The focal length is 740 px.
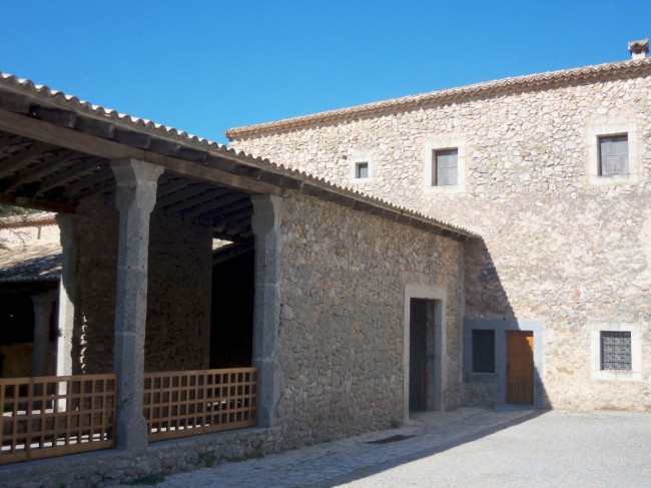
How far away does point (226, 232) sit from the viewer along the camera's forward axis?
42.8 feet

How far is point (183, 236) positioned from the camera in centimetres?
1207

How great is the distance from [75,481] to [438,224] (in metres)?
8.44

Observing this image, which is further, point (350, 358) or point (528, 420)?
point (528, 420)

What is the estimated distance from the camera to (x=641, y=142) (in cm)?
1429

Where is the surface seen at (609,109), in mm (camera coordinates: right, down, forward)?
(5603, -2648, 14578)

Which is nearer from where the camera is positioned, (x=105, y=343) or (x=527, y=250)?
(x=105, y=343)

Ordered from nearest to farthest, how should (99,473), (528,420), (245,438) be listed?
(99,473)
(245,438)
(528,420)

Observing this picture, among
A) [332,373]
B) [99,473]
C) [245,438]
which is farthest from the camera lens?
[332,373]

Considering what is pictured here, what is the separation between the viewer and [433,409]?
14.4 metres

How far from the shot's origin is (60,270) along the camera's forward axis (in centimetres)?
1209

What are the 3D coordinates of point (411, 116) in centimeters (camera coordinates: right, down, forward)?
(192, -285, 1655)

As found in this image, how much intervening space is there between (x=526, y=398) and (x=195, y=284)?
732 cm

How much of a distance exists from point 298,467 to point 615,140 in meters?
9.81

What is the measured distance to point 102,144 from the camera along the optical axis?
7.12 metres

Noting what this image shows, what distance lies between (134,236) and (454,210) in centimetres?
961

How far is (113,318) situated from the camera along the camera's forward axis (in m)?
10.8

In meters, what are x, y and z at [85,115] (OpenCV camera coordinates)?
(-2.14, -1.14, 6.58)

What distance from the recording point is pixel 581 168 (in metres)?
14.8

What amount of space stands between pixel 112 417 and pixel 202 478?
1.10 meters

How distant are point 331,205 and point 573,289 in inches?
258

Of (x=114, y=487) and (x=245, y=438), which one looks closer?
(x=114, y=487)

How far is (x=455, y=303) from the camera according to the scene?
15.4 meters
